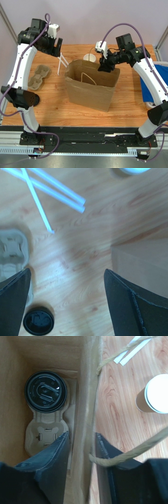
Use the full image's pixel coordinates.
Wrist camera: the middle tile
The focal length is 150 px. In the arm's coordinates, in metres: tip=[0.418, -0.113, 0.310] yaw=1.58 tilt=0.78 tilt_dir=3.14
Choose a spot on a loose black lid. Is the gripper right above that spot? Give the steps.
Loose black lid: at (38, 322)
Where the gripper would land: (67, 250)
Error right in the picture: about -0.087 m
Error up in the picture: about -0.218 m
Picture right, in the arm's axes = (cos(yaw), sin(yaw)) = (cos(1.58), sin(1.58)) = (-0.009, 1.000)
Picture up, in the arm's axes = (-sin(yaw), cos(yaw)) = (-1.000, -0.009)
Move = error right * picture right + error up * picture up = -0.087 * (-0.009, 1.000) + (-0.218) * (-1.000, -0.009) = (0.219, -0.085) m
Goal = tip + move = (0.418, -0.113) + (0.219, -0.085) = (0.637, -0.198) m
Distance to move = sqrt(0.219^2 + (-0.085)^2) = 0.235 m
Lined up (within 0.02 m)? 0.235 >= 0.02, so no
